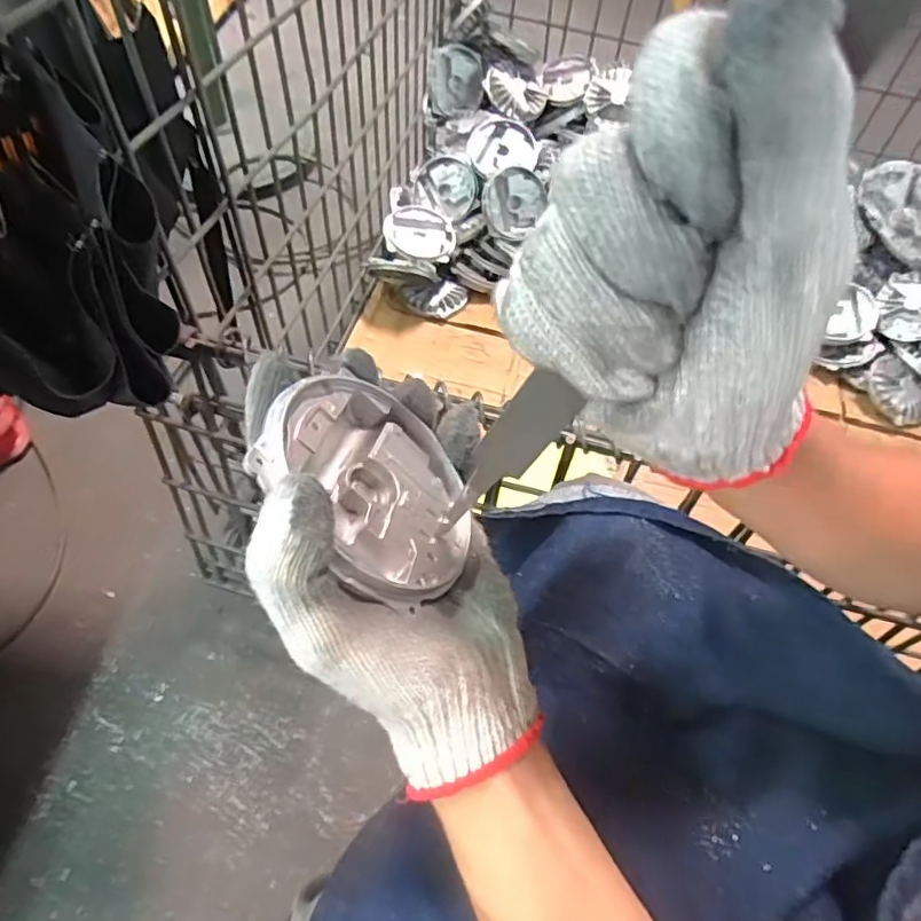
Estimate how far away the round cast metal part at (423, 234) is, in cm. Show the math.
Opposite edges: (382, 234), (456, 234)
Physical size ~ 11.5 cm
Size in pixels = 456 - 382 = 74 px
Focal length ~ 640 px
Distance = focal length * physical size / size in pixels = 640 * 11.5 / 74 = 99.5 cm
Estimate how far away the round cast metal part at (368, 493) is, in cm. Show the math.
Opposite edges: (256, 362), (453, 586)
Physical size ~ 13.4 cm
Size in pixels = sqrt((453 - 256)**2 + (586 - 362)**2) = 298 px
Distance = focal length * physical size / size in pixels = 640 * 13.4 / 298 = 28.8 cm
